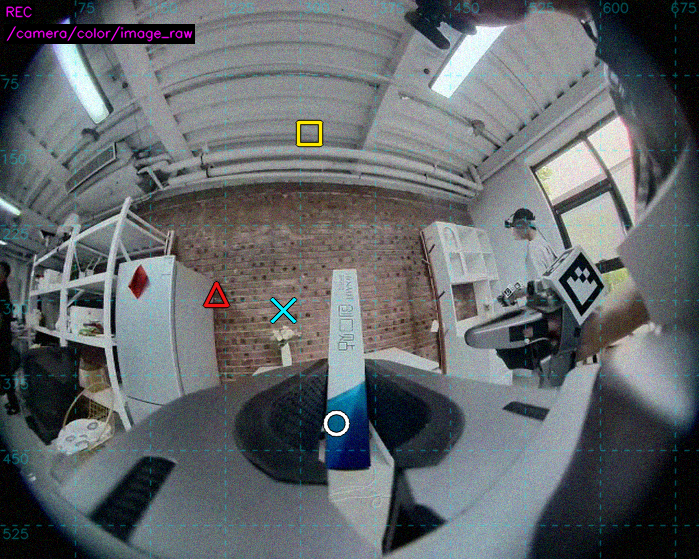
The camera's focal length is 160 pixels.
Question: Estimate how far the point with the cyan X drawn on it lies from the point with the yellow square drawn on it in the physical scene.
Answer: 183 cm

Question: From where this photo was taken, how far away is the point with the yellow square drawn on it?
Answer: 139 cm

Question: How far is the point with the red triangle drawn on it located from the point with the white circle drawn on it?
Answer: 158 cm

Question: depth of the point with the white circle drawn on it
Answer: 8 cm

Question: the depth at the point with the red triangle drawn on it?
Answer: 120 cm

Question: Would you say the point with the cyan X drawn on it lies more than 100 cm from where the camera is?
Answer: yes

